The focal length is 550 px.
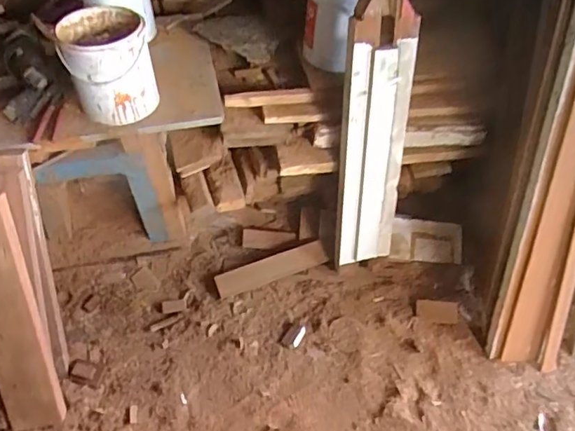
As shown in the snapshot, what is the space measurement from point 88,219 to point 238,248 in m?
0.453

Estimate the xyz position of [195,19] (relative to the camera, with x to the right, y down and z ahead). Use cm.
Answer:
(-23.7, -50.8, 141.8)

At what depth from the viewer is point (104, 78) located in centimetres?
111.4

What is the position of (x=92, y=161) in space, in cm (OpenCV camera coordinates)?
(-48.0, -13.3, 134.6)

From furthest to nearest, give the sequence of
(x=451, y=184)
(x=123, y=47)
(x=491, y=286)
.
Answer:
(x=451, y=184) → (x=491, y=286) → (x=123, y=47)

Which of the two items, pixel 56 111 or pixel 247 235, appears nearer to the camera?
pixel 56 111

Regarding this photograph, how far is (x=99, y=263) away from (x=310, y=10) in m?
0.896

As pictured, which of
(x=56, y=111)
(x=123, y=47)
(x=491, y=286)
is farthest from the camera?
(x=491, y=286)

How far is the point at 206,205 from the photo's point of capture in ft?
4.691

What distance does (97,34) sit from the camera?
1.172 meters

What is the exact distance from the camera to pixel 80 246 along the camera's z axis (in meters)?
1.602

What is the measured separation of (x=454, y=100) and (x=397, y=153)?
0.734 feet

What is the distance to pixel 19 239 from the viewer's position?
3.740 feet

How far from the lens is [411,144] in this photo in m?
1.418

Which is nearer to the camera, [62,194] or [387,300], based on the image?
[62,194]

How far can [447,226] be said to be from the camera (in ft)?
5.449

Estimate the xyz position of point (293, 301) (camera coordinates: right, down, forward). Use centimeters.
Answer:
(1.7, 24.4, 155.1)

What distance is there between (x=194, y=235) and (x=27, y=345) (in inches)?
23.93

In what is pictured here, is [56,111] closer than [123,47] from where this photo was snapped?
No

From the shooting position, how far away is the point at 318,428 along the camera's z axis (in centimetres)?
132.9

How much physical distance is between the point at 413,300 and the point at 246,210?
0.558 m

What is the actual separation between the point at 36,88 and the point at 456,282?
3.908 ft

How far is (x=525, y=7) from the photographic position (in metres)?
1.562
